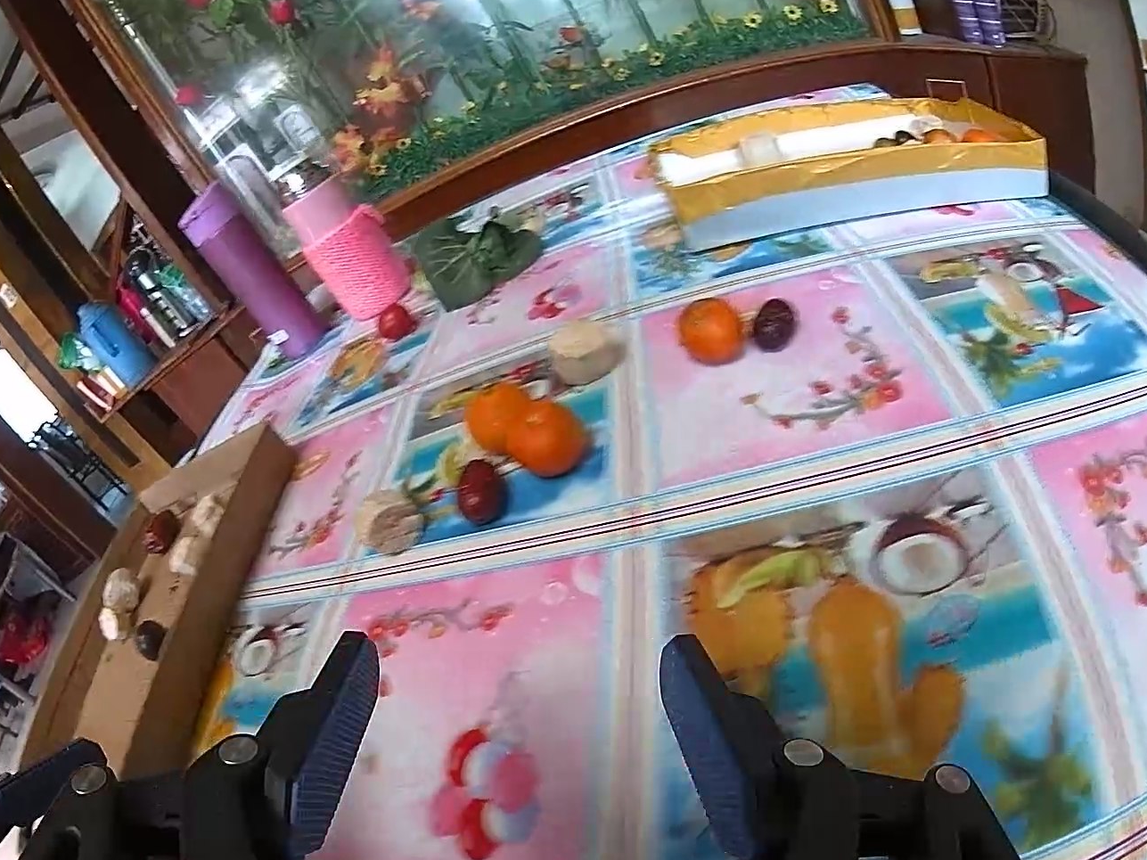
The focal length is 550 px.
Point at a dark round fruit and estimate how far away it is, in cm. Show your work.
Pixel: (482, 496)
Endpoints: (481, 459), (481, 525)
Size in the image = 525 - 459 = 66 px
Actual size ~ 2.9 cm
Depth = focal length * actual size / size in the image = 550 * 2.9 / 66 = 24.2 cm
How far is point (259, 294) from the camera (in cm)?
51.3
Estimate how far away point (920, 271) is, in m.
0.211
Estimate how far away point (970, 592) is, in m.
0.120
